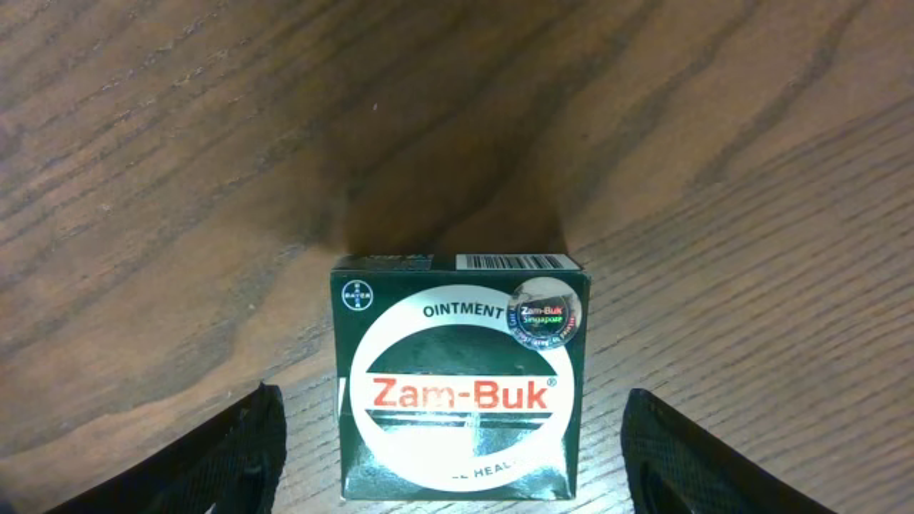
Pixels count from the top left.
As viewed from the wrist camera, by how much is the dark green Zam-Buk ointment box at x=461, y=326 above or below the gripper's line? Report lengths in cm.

up 1.0 cm

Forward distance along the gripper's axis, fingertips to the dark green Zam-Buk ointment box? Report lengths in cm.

about 2.2 cm

